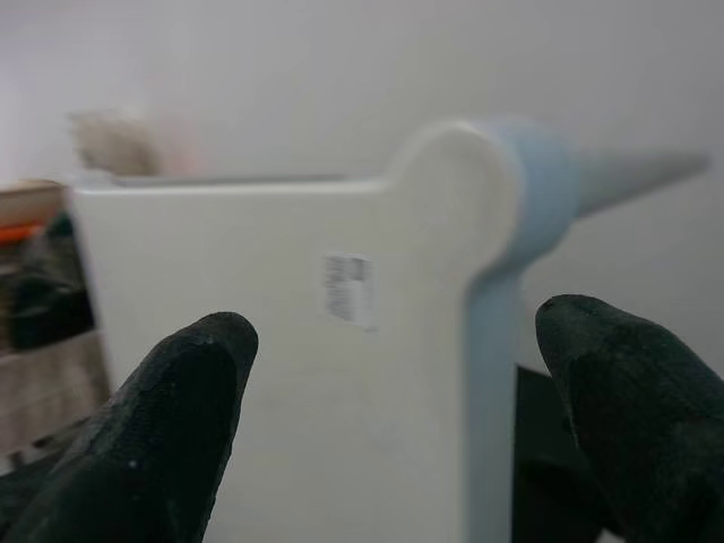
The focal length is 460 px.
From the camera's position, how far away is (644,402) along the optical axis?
67 millimetres

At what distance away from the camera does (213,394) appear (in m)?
0.076

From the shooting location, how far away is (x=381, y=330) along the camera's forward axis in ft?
0.636

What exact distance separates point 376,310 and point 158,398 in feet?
0.434

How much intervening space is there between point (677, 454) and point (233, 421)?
70 millimetres

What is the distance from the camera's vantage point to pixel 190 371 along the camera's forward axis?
7.2 centimetres

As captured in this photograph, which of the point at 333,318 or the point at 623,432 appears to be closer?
the point at 623,432

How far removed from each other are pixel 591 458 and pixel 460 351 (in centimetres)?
9.3

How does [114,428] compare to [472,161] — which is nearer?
[114,428]

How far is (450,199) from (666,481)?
108 mm

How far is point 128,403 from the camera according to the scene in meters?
0.065

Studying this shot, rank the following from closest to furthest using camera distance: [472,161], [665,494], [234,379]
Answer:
[665,494] < [234,379] < [472,161]

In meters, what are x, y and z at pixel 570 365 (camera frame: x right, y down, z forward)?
(0.037, 0.017, 0.083)

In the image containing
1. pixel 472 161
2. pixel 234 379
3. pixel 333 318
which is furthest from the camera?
pixel 333 318

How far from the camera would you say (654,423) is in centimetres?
6.4

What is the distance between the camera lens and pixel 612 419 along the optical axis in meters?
0.071

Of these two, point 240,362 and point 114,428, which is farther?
point 240,362

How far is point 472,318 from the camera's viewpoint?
0.168 meters

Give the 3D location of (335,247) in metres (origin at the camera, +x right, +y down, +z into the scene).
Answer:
(-0.015, -0.010, 0.206)

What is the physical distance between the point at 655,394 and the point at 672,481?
1.2cm

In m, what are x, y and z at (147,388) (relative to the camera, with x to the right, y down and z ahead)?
(-0.032, 0.017, 0.067)

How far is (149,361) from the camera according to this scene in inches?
2.93

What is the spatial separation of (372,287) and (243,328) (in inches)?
3.90
